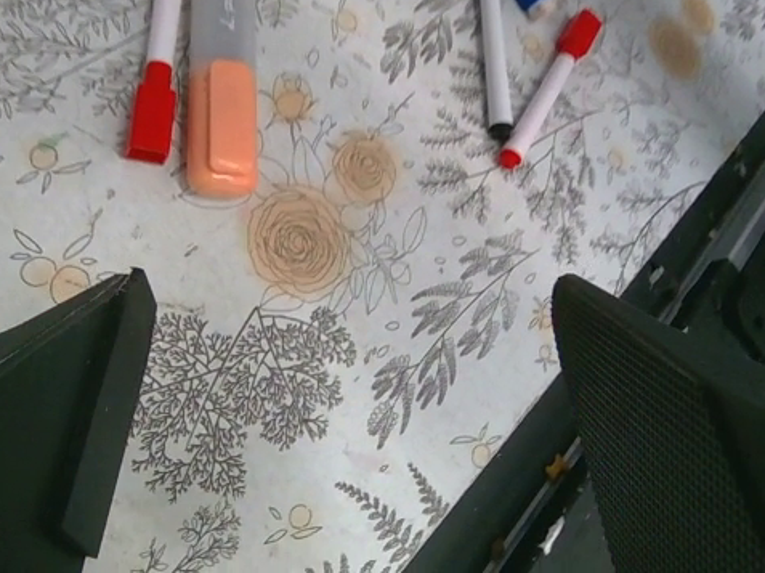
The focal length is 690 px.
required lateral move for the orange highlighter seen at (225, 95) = left
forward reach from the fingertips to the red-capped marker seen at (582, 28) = 7.8 inches
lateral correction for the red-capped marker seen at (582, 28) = right 4.4 inches
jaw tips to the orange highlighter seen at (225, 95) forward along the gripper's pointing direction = 3.7 inches
